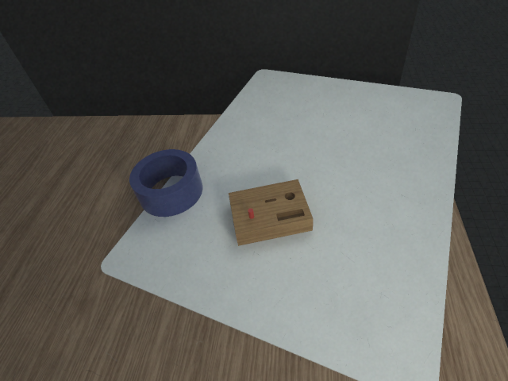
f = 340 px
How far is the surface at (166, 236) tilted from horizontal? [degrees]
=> 0
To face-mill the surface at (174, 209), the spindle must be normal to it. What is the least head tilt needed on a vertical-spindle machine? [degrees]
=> 90
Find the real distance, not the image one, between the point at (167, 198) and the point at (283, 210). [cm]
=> 17.3
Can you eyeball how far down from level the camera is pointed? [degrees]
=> 47
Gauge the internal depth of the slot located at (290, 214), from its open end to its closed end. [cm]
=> 1.0
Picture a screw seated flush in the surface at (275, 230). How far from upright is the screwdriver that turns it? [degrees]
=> 89
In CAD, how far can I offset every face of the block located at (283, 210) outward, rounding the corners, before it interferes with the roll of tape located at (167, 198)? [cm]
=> 5.5
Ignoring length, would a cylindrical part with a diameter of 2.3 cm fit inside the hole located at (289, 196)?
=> nope
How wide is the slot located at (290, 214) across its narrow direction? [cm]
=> 1.3
